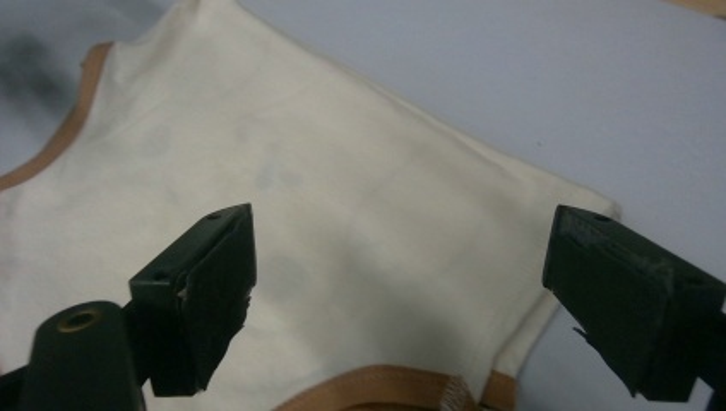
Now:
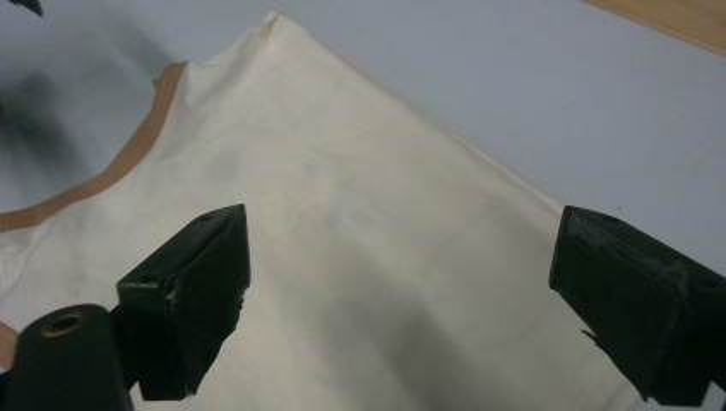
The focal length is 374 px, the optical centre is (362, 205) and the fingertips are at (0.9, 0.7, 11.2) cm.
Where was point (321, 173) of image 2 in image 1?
[251, 139]
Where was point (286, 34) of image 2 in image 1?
[214, 6]
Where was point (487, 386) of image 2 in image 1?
[411, 321]
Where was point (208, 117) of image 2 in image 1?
[138, 94]
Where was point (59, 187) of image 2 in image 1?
out of view
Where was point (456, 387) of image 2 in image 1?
[382, 325]
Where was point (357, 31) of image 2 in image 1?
out of view
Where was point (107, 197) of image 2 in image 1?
[38, 182]
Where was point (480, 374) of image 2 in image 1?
[404, 310]
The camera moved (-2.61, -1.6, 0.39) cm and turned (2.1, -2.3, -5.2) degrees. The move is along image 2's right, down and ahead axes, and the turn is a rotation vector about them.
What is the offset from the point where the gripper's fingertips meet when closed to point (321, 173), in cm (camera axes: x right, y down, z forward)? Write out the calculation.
In image 1: (251, 139)
Lens distortion: small
Without the rotation = (251, 139) rotated by (-2.1, 2.3, 5.2) degrees = (273, 145)
Shift in x = 273 - 321 = -48 px
Pixels from centre = 273 - 362 = -89 px
Depth = (focal length × move right - pixels from centre × move ahead) / shift = (374 × (-2.61) - (-89) × 0.39) / (-48) = (-976.14 - (-34.71)) / (-48) = -941.43 / (-48) = 19.6 cm
Right of the camera = (x - centre x) × depth / focal length = (321 - 362) × 19.6 / 374 = -2.1 cm
Down from the camera = (y - centre y) × depth / focal length = (173 - 205) × 19.6 / 374 = -1.7 cm
From the fingertips = (right, down, depth) - fingertips = (-2.1, -1.7, 19.6) - (0.9, 0.7, 11.2) = (-3.0, -2.4, 8.4) cm
Would the fingertips close on that exact spot? no
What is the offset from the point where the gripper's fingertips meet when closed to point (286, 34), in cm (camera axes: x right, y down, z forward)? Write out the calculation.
In image 1: (214, 6)
Lens distortion: small
Without the rotation = (214, 6) rotated by (-2.1, 2.3, 5.2) degrees = (251, 14)
Shift in x = 251 - 286 = -35 px
Pixels from centre = 251 - 362 = -111 px
Depth = (focal length × move right - pixels from centre × move ahead) / shift = (374 × (-2.61) - (-111) × 0.39) / (-35) = (-976.14 - (-43.29)) / (-35) = -932.85 / (-35) = 26.7 cm
Right of the camera = (x - centre x) × depth / focal length = (286 - 362) × 26.7 / 374 = -5.4 cm
Down from the camera = (y - centre y) × depth / focal length = (34 - 205) × 26.7 / 374 = -12.2 cm
From the fingertips = (right, down, depth) - fingertips = (-5.4, -12.2, 26.7) - (0.9, 0.7, 11.2) = (-6.3, -12.9, 15.5) cm
Would the fingertips close on that exact spot? no
